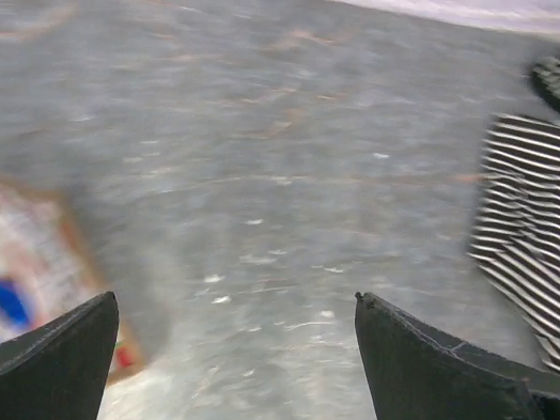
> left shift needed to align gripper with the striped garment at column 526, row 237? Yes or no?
No
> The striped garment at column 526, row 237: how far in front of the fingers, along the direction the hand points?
7.1in
